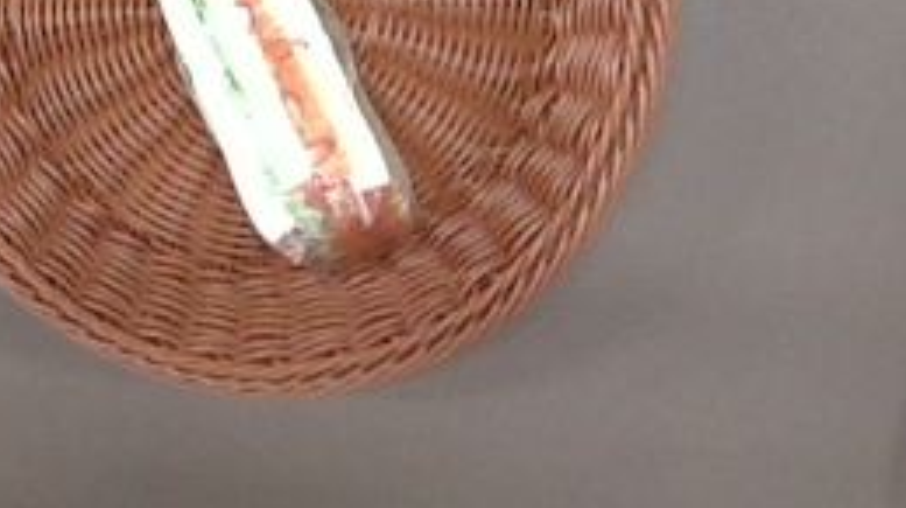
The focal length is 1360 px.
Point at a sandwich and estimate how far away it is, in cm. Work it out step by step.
Pixel: (281, 68)
Edge pixels: (202, 111), (340, 42)
Size in pixels = √((340 − 202)² + (111 − 42)²) = 154 px
Actual size ≈ 5.3 cm
Distance from the camera = focal length × actual size ÷ size in pixels = 1360 × 5.3 ÷ 154 = 46.8 cm
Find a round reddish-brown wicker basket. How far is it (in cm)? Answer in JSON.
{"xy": [15, 85], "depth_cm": 54.5}
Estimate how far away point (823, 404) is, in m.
0.577
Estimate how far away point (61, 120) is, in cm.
55.1
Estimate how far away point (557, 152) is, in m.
0.521
